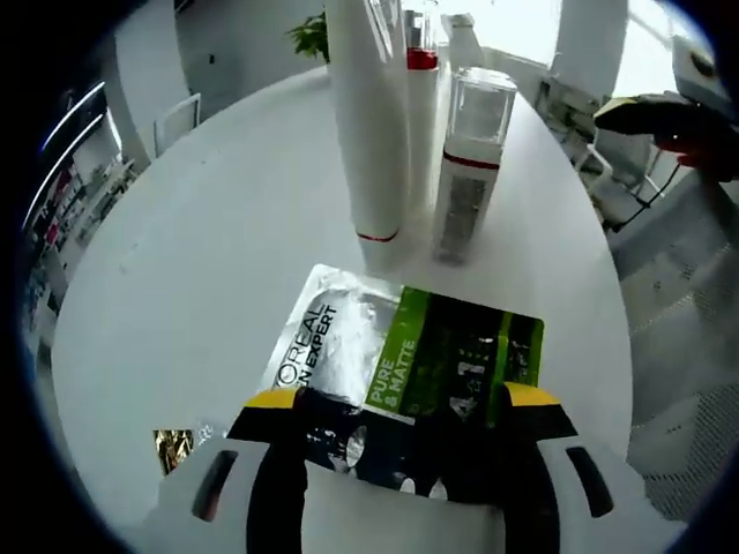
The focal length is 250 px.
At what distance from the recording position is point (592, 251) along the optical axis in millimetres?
176

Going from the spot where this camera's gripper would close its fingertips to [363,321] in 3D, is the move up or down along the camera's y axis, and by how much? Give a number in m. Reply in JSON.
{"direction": "up", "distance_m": 0.028}

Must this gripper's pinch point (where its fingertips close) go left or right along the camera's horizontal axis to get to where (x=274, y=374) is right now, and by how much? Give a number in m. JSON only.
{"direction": "left", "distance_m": 0.069}

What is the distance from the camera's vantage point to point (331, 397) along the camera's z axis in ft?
0.389

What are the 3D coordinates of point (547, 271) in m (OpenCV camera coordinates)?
(0.121, -0.009, 0.164)

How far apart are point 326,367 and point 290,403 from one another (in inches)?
1.81

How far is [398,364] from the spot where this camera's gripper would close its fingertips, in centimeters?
0.9

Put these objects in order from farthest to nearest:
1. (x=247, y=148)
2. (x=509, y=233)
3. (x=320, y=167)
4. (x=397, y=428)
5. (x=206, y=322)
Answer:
(x=247, y=148)
(x=320, y=167)
(x=509, y=233)
(x=206, y=322)
(x=397, y=428)

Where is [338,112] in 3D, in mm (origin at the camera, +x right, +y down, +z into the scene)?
(-20, -63, 73)

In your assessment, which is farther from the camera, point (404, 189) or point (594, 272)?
point (594, 272)

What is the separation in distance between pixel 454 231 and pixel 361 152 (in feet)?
0.226

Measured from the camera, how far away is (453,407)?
0.374 feet

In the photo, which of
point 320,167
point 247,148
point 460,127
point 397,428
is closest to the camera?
point 460,127

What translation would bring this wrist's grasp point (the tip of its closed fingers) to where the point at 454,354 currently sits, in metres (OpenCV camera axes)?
(0.037, -0.010, 0.006)

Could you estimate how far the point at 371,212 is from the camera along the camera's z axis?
0.117 meters

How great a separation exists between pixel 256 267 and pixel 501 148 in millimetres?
182

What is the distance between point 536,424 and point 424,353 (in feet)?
0.246

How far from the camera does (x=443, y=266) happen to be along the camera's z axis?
167 mm

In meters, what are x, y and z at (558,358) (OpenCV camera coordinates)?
(0.107, 0.049, 0.128)

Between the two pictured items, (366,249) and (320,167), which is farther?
(320,167)

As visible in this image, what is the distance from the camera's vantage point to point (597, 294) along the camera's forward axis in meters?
0.151

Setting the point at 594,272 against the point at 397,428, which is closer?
the point at 397,428

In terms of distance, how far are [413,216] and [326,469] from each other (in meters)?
0.184

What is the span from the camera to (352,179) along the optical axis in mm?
102

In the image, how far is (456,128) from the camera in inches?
3.42

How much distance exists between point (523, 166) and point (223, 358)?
0.360 meters

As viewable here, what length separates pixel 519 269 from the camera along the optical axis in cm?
16.5
